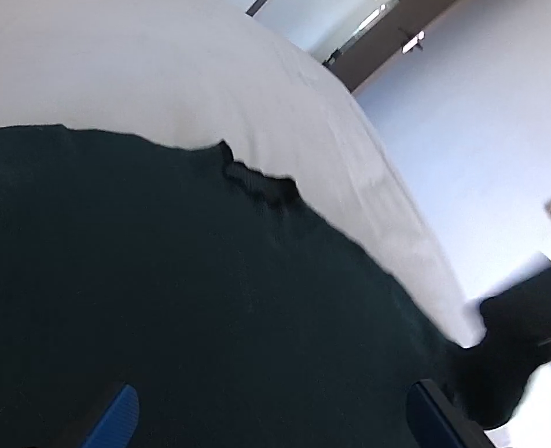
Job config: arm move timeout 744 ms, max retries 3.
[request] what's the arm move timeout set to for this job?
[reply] The arm move timeout is 744 ms.
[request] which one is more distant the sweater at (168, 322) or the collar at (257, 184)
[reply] The collar
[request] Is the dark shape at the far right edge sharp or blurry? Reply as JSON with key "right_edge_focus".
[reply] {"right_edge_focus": "blurry"}
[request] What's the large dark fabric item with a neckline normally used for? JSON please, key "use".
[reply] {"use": "worn on the upper body as clothing"}
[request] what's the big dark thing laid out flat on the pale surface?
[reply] A dark garment, like a top
